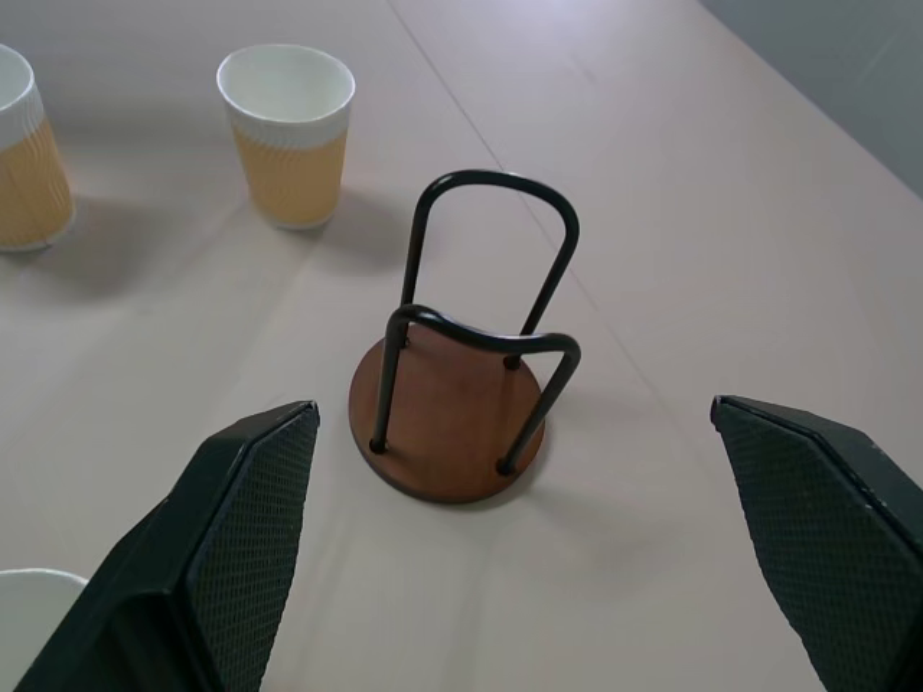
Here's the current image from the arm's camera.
(1) In this photo, with respect to the paper cup, does the holder at column 447, row 424 appear left or right?
A: right
B: left
Solution: A
(2) In screen terms, is the holder at column 447, row 424 up or down from the paper cup?
A: up
B: down
Solution: B
(3) is a 10 cm opening between the fingers wide enough for the paper cup?
A: No
B: Yes
Solution: B
